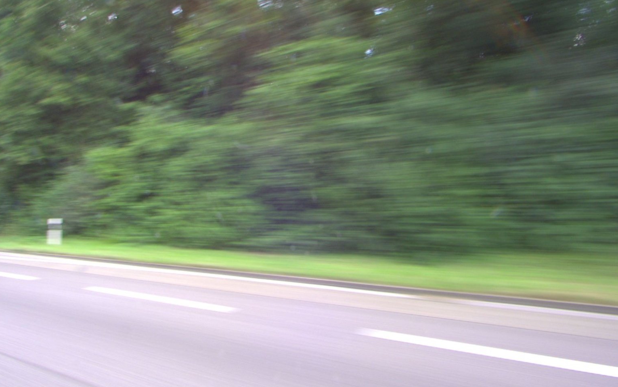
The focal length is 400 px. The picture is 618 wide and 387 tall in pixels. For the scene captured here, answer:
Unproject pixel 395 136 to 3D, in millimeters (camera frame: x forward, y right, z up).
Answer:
(11824, 2486, 1569)

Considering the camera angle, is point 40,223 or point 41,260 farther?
point 40,223

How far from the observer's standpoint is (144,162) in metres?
15.8

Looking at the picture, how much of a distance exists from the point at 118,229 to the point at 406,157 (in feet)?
39.0

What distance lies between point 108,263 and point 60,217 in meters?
7.45

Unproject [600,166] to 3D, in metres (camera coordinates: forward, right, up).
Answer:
(8.84, 6.10, 0.52)

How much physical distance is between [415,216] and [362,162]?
2180 millimetres

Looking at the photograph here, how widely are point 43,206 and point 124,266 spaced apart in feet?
35.1

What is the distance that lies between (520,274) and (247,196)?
7784 mm

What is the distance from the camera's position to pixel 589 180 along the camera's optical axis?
9.11 metres

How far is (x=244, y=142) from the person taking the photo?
1318 cm

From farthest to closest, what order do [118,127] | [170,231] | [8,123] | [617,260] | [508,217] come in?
[118,127] → [8,123] → [170,231] → [508,217] → [617,260]

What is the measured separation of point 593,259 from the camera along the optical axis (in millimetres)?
8594

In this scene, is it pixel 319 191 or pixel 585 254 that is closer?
pixel 585 254

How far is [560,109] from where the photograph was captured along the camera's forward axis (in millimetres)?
11146

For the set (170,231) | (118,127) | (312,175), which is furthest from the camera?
(118,127)

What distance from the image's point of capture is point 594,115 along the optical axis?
10531 millimetres

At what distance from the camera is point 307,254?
442 inches

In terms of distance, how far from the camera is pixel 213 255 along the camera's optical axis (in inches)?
462

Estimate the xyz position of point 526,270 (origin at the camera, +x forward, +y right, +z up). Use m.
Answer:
(8.59, 4.52, -1.55)

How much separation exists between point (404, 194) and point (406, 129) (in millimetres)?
1932

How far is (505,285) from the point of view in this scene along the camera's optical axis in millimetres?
7507

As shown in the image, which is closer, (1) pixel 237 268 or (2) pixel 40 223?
(1) pixel 237 268
